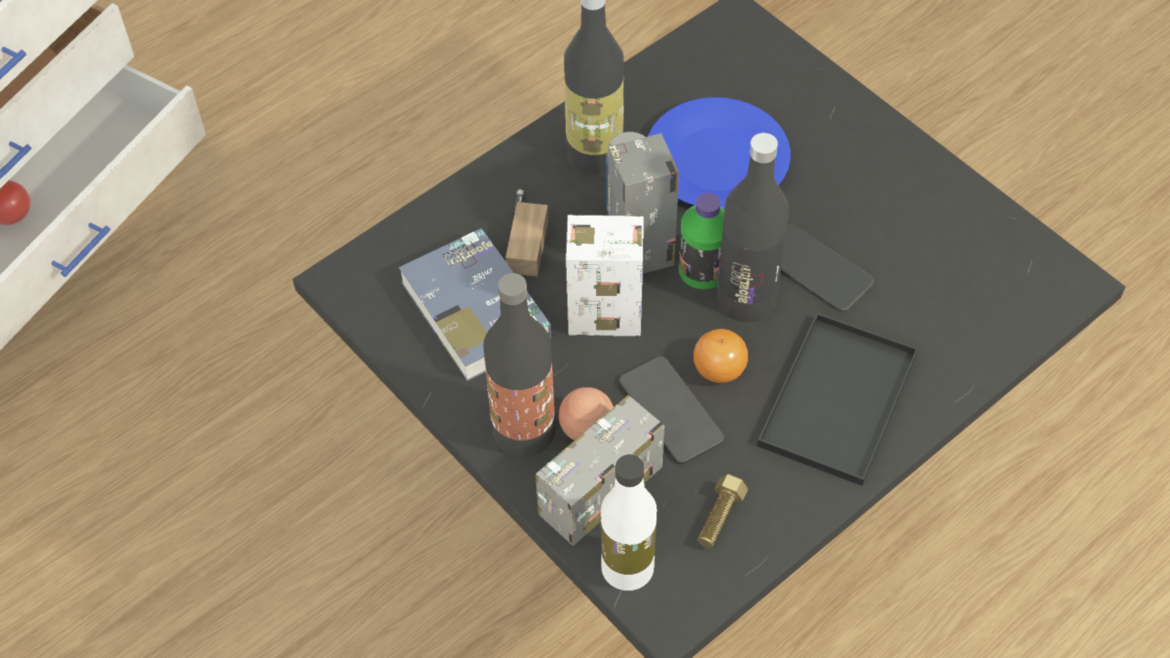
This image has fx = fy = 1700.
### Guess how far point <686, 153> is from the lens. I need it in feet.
7.5 ft.

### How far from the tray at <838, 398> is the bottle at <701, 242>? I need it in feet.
0.8 ft.

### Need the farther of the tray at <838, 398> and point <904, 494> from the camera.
Point <904, 494>.

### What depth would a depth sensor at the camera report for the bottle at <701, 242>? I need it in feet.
6.9 ft.

